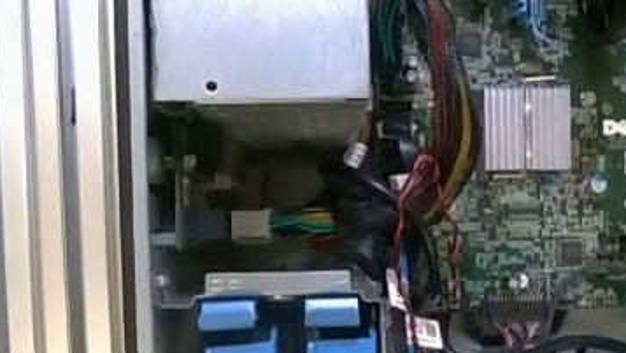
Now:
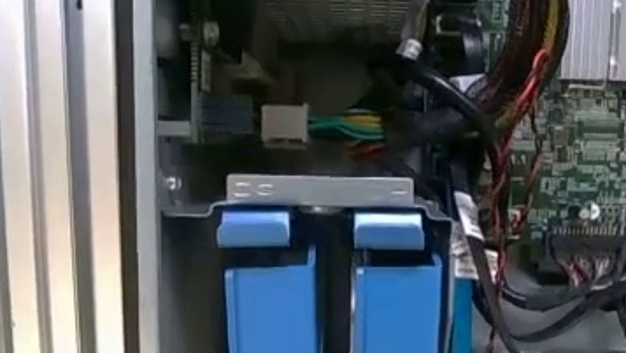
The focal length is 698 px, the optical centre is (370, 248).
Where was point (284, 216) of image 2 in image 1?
[250, 304]
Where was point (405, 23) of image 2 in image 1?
[351, 132]
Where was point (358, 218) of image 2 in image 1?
[308, 303]
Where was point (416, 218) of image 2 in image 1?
[353, 301]
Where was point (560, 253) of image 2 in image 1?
[495, 318]
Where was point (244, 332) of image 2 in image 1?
out of view
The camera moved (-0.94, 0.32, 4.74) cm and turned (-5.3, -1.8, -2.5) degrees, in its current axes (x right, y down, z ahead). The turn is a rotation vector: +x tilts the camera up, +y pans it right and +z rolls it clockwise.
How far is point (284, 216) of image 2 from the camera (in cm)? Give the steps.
Match in image 1: (250, 304)
Lens distortion: small
Corrected for the turn = (250, 304) rotated by (5.3, 1.8, 2.5) degrees = (272, 234)
Shift in y = 234 - 216 = 18 px
Pixels from centre = 234 - 248 = -14 px
Depth = (focal length * move down - pixels from centre * move ahead) / shift = (698 * 0.32 - (-14) * 4.74) / 18 = (223.36 - (-66.36)) / 18 = 289.72 / 18 = 16.1 cm
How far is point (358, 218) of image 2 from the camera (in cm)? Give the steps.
Match in image 1: (308, 303)
Lens distortion: small
Corrected for the turn = (308, 303) rotated by (5.3, 1.8, 2.5) degrees = (329, 236)
Shift in x = 329 - 358 = -29 px
Pixels from centre = 329 - 370 = -41 px
Depth = (focal length * move right - pixels from centre * move ahead) / shift = (698 * (-0.94) - (-41) * 4.74) / (-29) = (-656.12 - (-194.34)) / (-29) = -461.78 / (-29) = 15.9 cm
